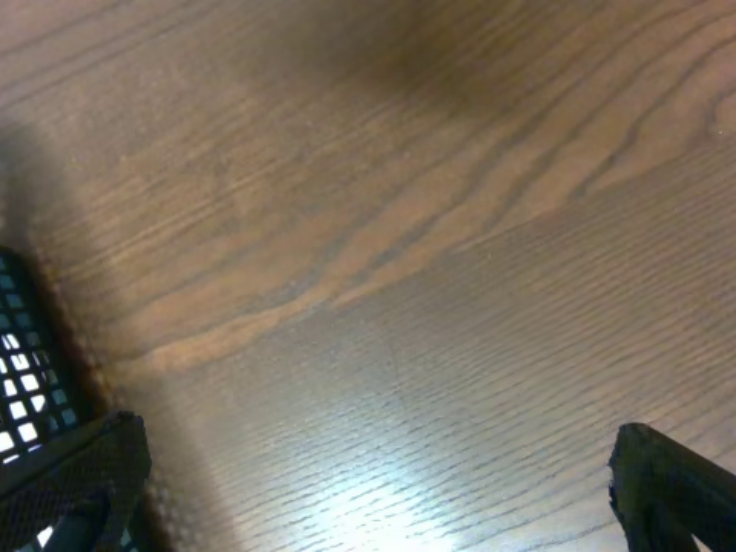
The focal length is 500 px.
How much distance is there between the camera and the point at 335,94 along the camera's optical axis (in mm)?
281

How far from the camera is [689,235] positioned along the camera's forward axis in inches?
10.06

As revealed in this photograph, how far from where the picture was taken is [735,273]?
0.828 feet

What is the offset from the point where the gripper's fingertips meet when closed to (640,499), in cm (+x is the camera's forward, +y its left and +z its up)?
(-1.0, -4.6, -0.4)

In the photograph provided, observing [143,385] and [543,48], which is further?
[143,385]

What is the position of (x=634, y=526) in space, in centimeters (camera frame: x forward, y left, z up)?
(8.7, -4.7, -4.4)

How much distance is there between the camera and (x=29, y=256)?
308 mm

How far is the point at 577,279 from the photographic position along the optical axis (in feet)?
0.864

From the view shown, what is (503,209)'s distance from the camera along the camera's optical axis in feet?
0.881

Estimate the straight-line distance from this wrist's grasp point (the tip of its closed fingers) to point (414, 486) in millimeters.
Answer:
200

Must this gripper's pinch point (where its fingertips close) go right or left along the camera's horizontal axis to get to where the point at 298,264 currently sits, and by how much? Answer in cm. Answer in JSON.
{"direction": "left", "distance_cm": 4.1}

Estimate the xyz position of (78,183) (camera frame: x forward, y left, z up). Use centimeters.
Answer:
(30.3, 17.6, 5.6)

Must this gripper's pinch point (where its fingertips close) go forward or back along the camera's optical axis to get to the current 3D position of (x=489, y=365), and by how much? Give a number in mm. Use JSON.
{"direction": "forward", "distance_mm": 175}

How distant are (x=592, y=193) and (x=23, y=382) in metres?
0.314

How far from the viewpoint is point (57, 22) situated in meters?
0.305

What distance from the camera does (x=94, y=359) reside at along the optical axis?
302 mm

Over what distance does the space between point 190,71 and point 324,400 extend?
0.208m

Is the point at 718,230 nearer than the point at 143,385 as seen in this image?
Yes

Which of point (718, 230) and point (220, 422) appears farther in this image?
point (220, 422)

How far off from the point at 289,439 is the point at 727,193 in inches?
10.66

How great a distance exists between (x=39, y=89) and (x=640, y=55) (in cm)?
35.0

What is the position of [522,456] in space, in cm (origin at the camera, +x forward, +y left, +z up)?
(26.7, -8.3, -9.8)

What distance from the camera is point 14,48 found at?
309 mm

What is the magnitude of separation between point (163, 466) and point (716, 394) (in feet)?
1.018

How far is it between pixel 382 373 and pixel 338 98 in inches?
6.16
